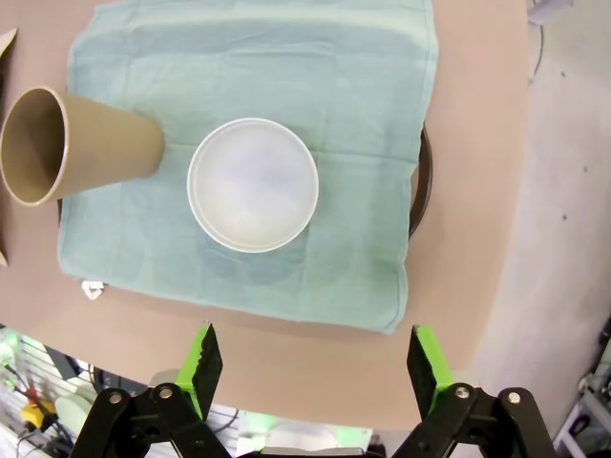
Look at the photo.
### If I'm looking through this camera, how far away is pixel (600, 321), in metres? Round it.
1.24 metres.

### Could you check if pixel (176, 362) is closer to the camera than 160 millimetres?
no

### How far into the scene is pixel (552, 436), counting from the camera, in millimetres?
Depth: 1398 millimetres.

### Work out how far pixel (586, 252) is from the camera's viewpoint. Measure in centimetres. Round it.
About 119 centimetres from the camera.

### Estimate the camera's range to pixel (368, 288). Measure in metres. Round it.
0.34 metres or so.

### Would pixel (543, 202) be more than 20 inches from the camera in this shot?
yes

